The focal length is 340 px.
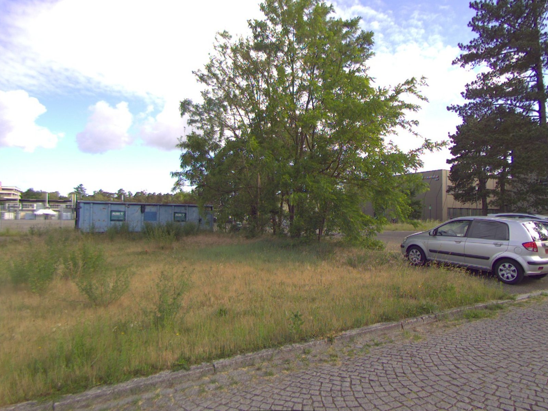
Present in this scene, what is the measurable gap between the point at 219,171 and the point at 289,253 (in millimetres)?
3901

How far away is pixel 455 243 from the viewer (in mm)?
8676

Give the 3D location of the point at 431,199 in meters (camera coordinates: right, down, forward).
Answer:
(30.18, -1.11, 63.89)

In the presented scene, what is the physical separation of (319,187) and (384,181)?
7.17 ft

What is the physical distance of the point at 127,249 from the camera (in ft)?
38.1

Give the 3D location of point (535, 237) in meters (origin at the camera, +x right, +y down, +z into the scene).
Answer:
(5.92, 0.69, 7.43)

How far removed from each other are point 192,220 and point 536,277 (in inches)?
593

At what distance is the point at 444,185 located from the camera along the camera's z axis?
6249cm

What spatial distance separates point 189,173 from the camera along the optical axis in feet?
52.0

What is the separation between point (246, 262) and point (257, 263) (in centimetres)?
32

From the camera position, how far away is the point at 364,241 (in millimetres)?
11698

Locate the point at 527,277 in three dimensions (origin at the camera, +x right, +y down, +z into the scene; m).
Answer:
(6.20, 1.70, 8.03)

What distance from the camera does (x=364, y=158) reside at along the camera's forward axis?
32.4 feet

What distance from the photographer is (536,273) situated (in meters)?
8.30

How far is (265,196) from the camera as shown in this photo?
13.2 meters

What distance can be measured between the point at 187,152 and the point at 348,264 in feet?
27.9

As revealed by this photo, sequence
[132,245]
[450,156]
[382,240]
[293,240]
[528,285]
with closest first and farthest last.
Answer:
[528,285]
[293,240]
[132,245]
[382,240]
[450,156]

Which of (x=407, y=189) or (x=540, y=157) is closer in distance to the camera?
(x=407, y=189)

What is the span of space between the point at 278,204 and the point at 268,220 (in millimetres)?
1133

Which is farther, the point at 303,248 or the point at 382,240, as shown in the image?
the point at 382,240

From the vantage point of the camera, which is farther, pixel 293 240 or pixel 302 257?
pixel 293 240

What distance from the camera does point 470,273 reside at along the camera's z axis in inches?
329

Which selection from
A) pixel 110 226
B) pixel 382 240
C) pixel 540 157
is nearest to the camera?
pixel 110 226
